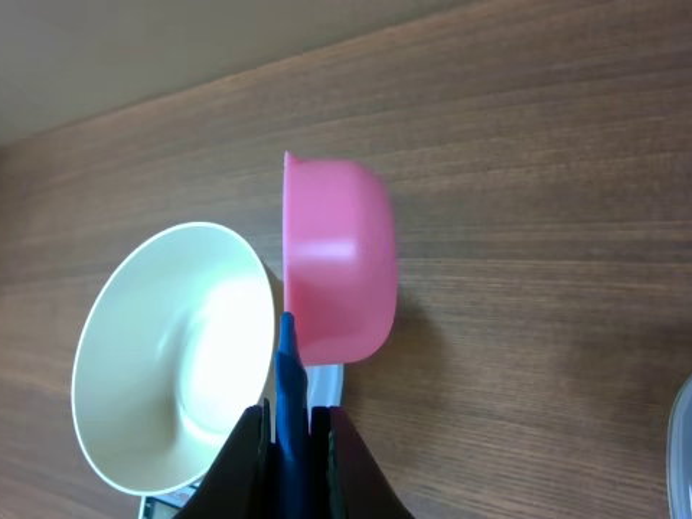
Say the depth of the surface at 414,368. 312 millimeters
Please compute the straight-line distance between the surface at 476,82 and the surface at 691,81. 131 millimeters
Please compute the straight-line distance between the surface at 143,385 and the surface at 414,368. 198 millimeters
